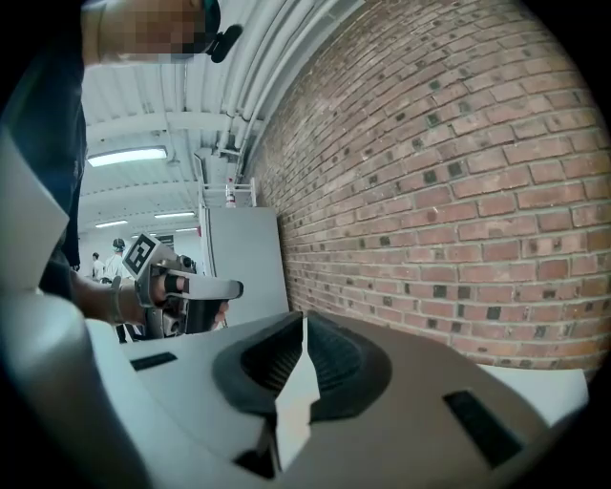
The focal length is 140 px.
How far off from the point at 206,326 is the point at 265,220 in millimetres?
990

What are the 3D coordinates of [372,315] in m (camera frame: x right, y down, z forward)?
(0.301, 0.324, 0.559)

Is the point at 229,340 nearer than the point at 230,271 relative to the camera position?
Yes

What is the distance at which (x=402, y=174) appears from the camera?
40.6 cm

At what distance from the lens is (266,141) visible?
4.489ft

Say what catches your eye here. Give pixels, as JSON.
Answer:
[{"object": "ceiling strip light", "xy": [128, 156]}]

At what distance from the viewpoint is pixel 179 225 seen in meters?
3.623

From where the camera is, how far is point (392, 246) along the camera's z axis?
1.553ft

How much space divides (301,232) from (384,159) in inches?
26.03

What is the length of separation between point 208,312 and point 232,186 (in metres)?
1.043

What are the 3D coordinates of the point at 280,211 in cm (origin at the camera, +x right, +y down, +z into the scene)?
(-21.0, -26.6, 123.0)

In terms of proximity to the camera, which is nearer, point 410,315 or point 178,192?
point 410,315

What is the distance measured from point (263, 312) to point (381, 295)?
0.856 meters

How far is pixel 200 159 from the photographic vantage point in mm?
1673

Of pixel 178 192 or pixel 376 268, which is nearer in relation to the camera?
pixel 376 268

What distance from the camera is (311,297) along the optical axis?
95.1 cm

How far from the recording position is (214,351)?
50 millimetres

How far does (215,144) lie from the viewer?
70.49 inches
